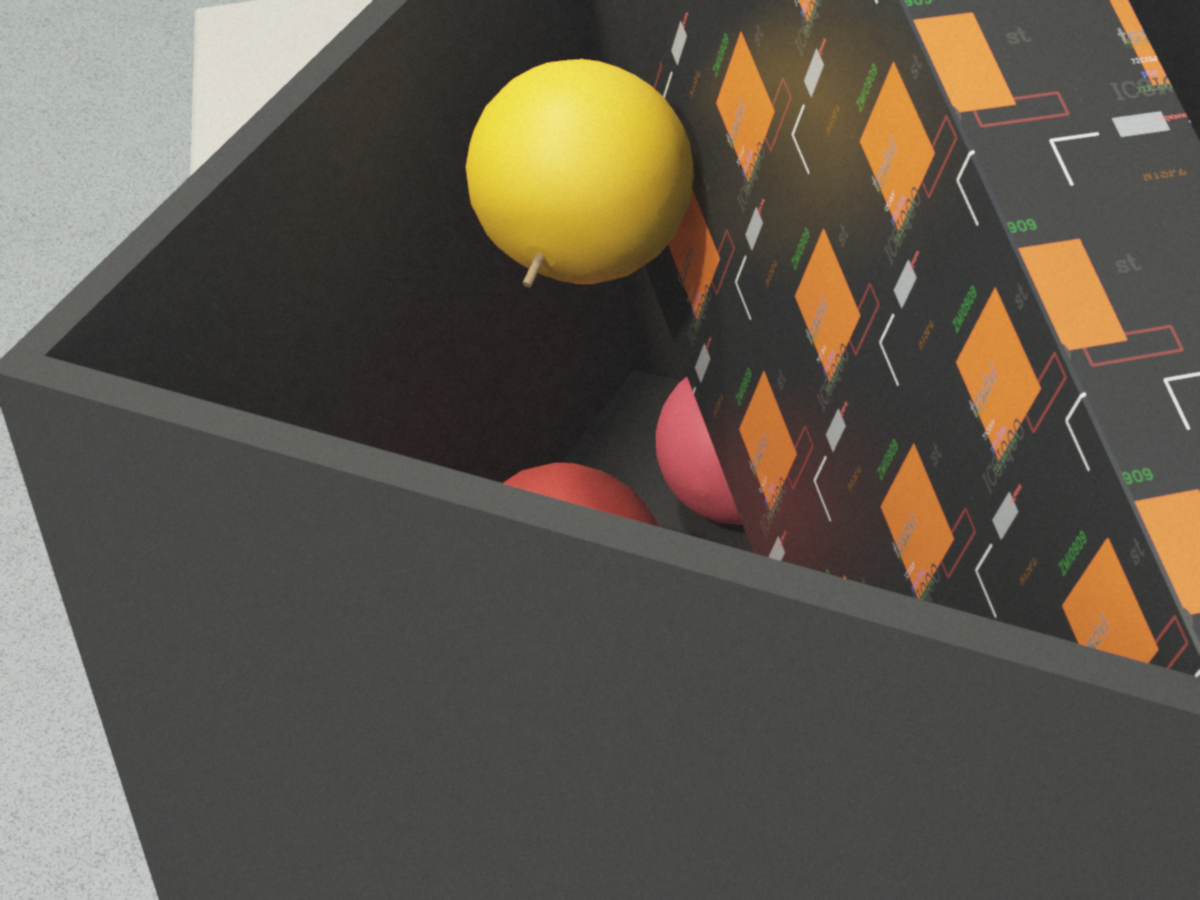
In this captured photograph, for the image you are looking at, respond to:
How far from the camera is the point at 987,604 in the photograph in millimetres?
657

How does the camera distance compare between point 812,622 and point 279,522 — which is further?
point 279,522

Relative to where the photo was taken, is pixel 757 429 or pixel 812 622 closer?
pixel 812 622

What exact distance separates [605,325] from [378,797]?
29.5 cm

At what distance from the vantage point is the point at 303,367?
0.806m

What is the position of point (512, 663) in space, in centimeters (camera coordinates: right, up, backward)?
(-2.1, -5.2, -66.2)

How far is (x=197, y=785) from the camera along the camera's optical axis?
771 mm

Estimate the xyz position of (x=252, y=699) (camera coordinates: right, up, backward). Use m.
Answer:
(-0.093, -0.067, -0.728)

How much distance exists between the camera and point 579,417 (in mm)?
981

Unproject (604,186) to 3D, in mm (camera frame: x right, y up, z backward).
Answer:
(1, 73, -760)

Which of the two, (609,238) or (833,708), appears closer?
(833,708)

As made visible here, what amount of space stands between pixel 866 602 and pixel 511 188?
0.717 ft

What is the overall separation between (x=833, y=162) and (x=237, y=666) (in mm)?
205

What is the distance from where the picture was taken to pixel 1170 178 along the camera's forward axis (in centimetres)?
63.3

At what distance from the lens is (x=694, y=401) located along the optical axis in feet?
2.992

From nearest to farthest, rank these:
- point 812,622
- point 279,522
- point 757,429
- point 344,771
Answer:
point 812,622, point 279,522, point 344,771, point 757,429

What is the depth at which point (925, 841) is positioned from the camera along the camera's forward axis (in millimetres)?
628

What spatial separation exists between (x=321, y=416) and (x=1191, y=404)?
309 mm

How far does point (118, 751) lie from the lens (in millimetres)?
780

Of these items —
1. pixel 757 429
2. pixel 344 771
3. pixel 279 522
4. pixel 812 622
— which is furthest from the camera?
pixel 757 429

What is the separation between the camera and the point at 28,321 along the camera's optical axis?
2488 mm

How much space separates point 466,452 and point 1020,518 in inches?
12.30

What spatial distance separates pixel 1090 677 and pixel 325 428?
0.321 m
